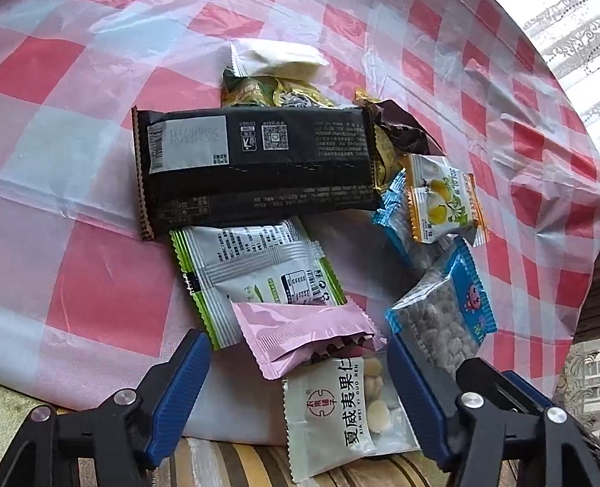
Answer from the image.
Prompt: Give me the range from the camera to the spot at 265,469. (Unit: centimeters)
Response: 11.4

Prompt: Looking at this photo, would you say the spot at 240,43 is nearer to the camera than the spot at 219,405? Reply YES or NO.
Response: NO.

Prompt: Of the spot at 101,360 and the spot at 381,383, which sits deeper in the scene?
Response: spot at 381,383

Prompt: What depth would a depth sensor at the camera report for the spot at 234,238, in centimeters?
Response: 14.5

